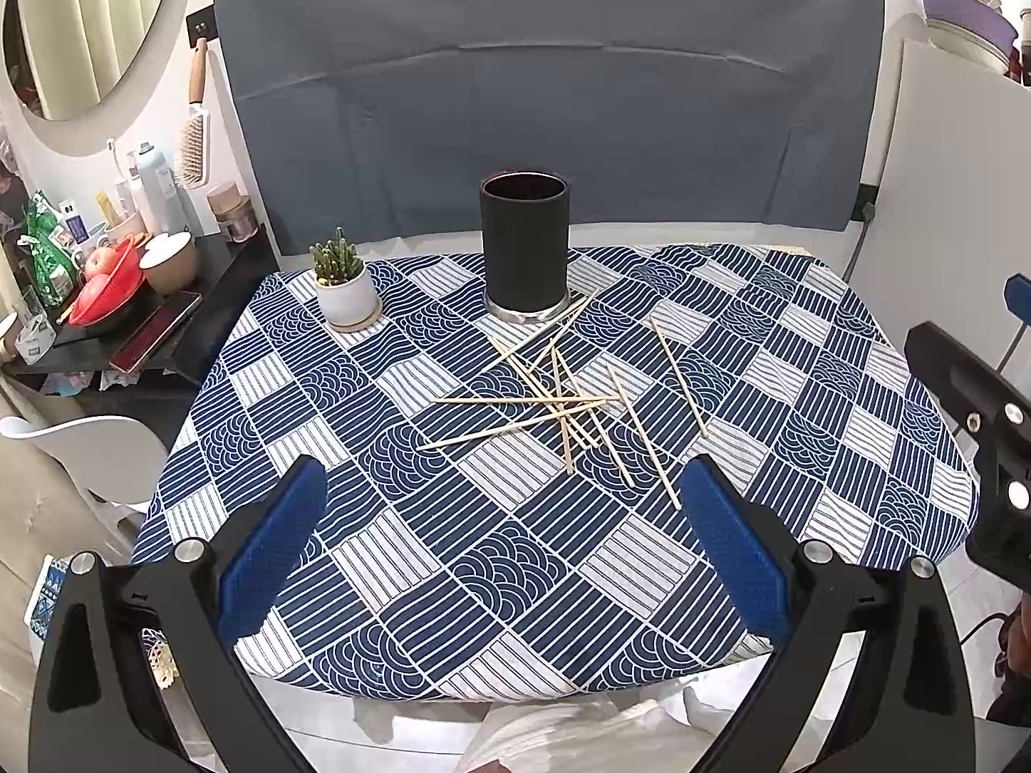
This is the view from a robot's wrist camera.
### Which way must the black cylindrical holder seen at (x=524, y=253) move to reach the small potted cactus, left or right?
Left.

### Would you say the black cylindrical holder seen at (x=524, y=253) is wider than 20 cm? (yes/no)
No.

